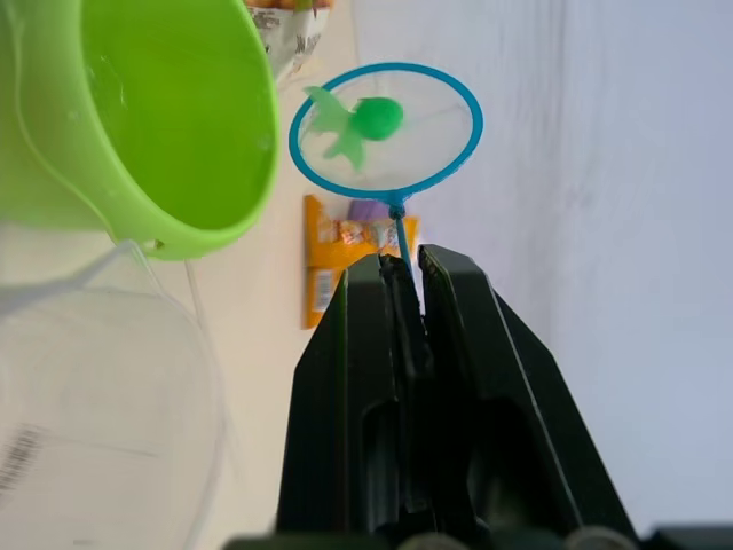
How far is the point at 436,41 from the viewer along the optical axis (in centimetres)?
60.0

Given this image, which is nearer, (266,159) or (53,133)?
(53,133)

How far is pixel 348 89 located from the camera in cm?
18.8

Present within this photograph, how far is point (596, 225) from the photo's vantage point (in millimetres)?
648

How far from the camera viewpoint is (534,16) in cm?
58.6

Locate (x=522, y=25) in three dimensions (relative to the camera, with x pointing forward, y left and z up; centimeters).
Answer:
(59.1, -20.8, 32.7)

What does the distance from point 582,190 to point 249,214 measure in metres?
0.578

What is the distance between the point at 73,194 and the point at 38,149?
1.8cm

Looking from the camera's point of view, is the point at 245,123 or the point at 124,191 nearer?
the point at 124,191

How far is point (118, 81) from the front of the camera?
0.209 meters

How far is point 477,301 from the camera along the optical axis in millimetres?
68

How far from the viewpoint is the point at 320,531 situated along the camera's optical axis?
57 millimetres

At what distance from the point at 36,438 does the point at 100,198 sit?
0.112 m

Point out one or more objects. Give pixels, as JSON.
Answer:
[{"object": "net", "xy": [356, 123]}]

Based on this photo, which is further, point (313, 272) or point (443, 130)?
point (313, 272)

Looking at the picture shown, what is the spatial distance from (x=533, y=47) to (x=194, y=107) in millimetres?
537

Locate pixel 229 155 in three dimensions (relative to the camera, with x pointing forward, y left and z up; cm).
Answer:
(21.6, 6.6, 5.6)

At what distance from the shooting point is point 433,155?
0.571 feet
